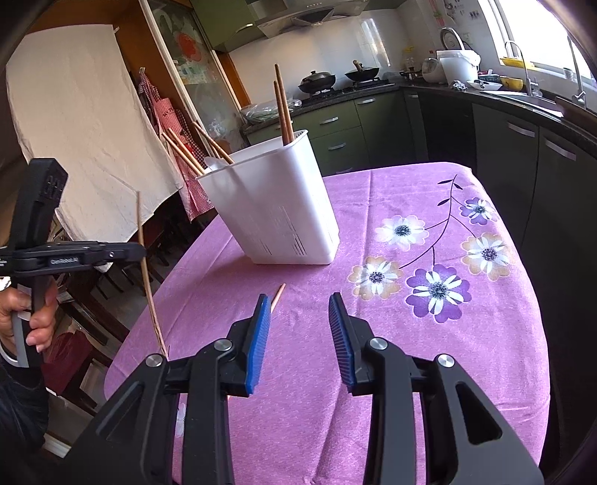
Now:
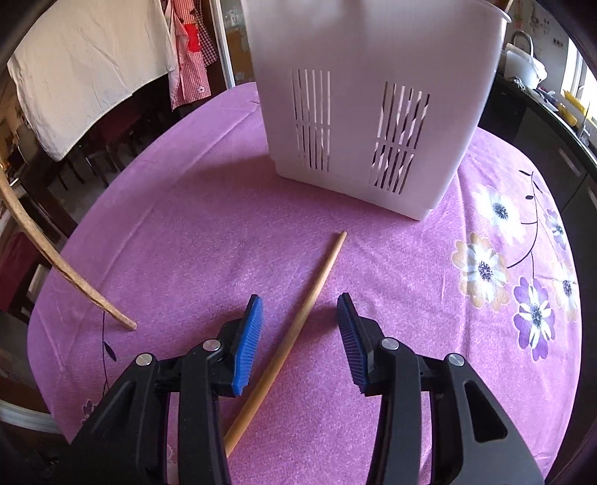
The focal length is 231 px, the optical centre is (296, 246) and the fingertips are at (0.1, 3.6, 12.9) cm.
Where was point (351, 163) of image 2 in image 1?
[279, 248]
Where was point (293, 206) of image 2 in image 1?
[261, 278]
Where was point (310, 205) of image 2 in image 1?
[269, 275]
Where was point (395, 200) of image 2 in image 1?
[308, 258]
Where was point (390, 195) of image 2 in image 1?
[304, 257]
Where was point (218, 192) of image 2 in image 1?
[225, 279]
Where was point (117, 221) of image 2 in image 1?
[171, 307]
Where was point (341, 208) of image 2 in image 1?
[285, 272]
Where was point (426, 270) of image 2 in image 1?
[329, 289]
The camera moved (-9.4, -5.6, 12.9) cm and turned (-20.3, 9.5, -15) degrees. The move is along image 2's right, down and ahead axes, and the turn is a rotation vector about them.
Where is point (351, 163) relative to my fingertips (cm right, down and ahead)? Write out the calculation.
Same point in image 1: (279, 248)
Lens distortion: small
Without the rotation = (279, 248) rotated by (20.3, -9.5, 15) degrees = (249, 152)
Shift in x = 249 - 351 = -102 px
Pixels from centre = 249 - 296 = -47 px
Depth = (focal length * move right - pixels from centre * move ahead) / shift = (231 * (-9.4) - (-47) * 12.9) / (-102) = (-2171.4 - (-606.3)) / (-102) = -1565.1 / (-102) = 15.3 cm
Right of the camera ≈ 3.9 cm
Down from the camera ≈ -5.9 cm
Offset = (right, down, depth) - fingertips = (3.9, -5.9, 15.3) - (0.1, 3.6, 12.9) = (3.8, -9.5, 2.4) cm
If I closed now, would that point be between the fingertips? no
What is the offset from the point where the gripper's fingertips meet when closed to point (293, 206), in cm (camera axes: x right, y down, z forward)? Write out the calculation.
Same point in image 1: (261, 278)
Lens distortion: small
Without the rotation = (261, 278) rotated by (20.3, -9.5, 15) degrees = (223, 179)
Shift in x = 223 - 293 = -70 px
Pixels from centre = 223 - 296 = -73 px
Depth = (focal length * move right - pixels from centre * move ahead) / shift = (231 * (-9.4) - (-73) * 12.9) / (-70) = (-2171.4 - (-941.7)) / (-70) = -1229.7 / (-70) = 17.6 cm
Right of the camera = (x - centre x) * depth / focal length = (293 - 296) * 17.6 / 231 = -0.2 cm
Down from the camera = (y - centre y) * depth / focal length = (206 - 246) * 17.6 / 231 = -3.0 cm
Offset = (right, down, depth) - fingertips = (-0.2, -3.0, 17.6) - (0.1, 3.6, 12.9) = (-0.3, -6.6, 4.7) cm
If I closed now, would that point be between the fingertips? no
